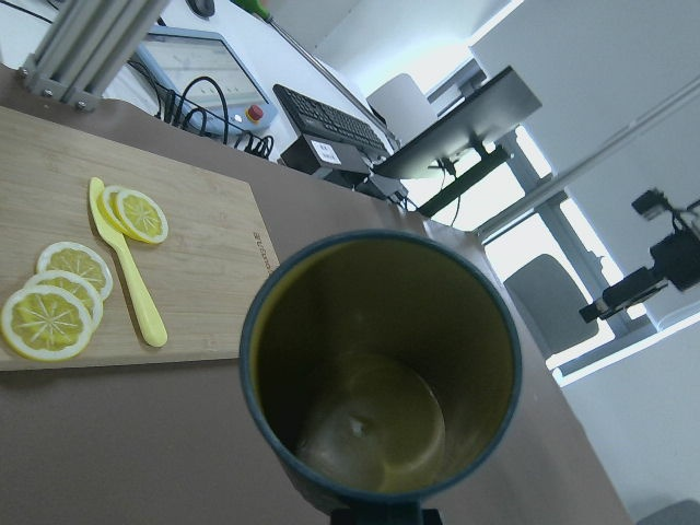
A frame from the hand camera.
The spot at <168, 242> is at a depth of 0.50 m.
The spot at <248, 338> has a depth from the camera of 0.14 m.
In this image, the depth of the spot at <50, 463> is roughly 0.33 m.
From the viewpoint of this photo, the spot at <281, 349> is 0.18 m away.
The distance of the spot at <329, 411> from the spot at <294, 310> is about 0.06 m.
